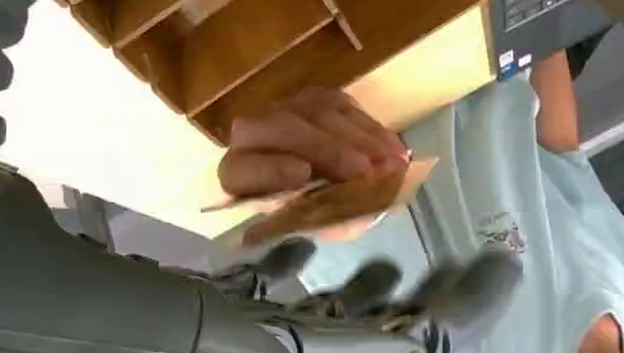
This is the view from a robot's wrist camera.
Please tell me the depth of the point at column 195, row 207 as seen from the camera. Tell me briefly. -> Looks like 0.655 m.
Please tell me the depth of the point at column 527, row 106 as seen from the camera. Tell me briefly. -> Looks like 0.677 m.
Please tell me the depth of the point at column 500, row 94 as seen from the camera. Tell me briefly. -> Looks like 0.671 m.
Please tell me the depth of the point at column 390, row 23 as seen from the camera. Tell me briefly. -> Looks like 0.307 m.
